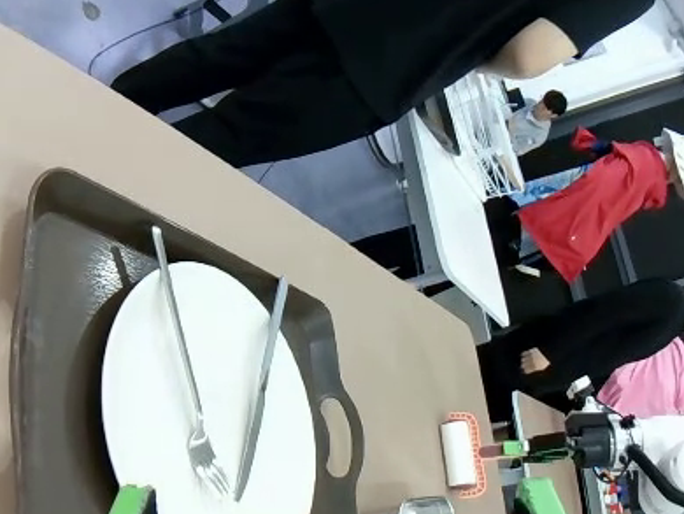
Which object has the greater depth, the spot at (x=179, y=318) or the spot at (x=656, y=93)? Return JSON. -> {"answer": "spot at (x=656, y=93)"}
Is the spot at (x=432, y=272) more in the foreground than the spot at (x=369, y=86)? Return JSON. -> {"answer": false}
Give me the range from the camera to the spot at (x=337, y=58). (Unit: centimeters) Return JSON. -> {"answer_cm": 118.2}
Is the spot at (x=527, y=258) more than 200 centimeters from where the picture was taken? Return JSON. -> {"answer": true}
